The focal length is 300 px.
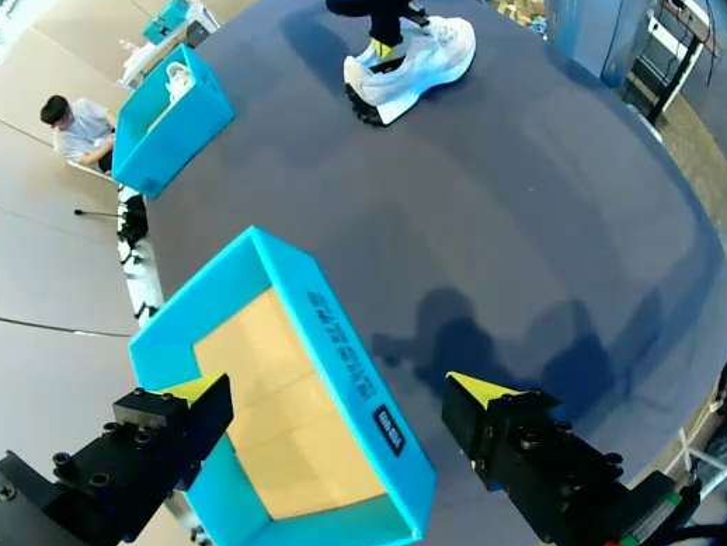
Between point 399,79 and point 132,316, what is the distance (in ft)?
6.469

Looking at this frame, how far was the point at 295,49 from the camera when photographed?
56.2 centimetres

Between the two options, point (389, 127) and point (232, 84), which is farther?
point (232, 84)

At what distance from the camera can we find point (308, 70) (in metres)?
0.528

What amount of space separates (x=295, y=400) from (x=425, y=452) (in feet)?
0.651

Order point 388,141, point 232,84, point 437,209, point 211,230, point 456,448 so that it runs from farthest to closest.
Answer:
point 232,84, point 211,230, point 388,141, point 437,209, point 456,448

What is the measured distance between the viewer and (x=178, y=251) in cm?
53.2

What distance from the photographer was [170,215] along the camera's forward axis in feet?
1.857

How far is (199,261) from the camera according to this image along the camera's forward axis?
1.660 feet

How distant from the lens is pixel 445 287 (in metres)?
0.373

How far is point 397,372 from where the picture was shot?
1.211ft

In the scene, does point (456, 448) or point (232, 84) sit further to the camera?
point (232, 84)

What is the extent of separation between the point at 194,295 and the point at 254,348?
13.5cm

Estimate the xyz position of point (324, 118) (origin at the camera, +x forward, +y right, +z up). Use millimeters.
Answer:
(482, -66, 279)

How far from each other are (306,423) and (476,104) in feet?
1.830

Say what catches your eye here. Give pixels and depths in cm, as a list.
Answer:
- open shoebox [315, 308]: 32.2 cm

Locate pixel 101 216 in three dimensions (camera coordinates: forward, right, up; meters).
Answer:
(1.603, -2.013, 0.426)

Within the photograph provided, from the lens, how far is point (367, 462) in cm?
34.9
